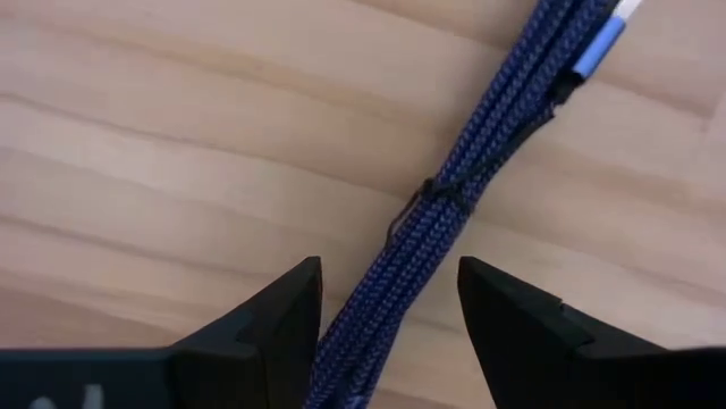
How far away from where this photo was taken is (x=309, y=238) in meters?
0.131

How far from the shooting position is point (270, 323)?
0.213 feet

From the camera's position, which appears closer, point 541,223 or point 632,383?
point 632,383

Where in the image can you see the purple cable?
(455, 186)

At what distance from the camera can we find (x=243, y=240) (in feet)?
0.430

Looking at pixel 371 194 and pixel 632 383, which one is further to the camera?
pixel 371 194

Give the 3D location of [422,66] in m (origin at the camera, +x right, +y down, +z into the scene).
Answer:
(0.021, -0.047, 0.123)

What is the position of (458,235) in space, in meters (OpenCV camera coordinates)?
(0.036, 0.010, 0.132)

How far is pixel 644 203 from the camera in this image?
13.1 centimetres

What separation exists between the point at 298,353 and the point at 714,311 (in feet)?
0.520

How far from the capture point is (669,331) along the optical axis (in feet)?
0.456

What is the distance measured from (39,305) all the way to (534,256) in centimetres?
18.1

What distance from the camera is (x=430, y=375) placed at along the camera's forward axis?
140mm

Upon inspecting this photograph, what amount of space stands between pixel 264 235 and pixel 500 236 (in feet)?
0.277

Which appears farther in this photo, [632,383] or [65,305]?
[65,305]

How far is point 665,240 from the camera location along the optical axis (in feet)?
0.439

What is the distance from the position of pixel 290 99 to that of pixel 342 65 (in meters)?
0.021

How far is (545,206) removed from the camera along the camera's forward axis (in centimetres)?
13.1
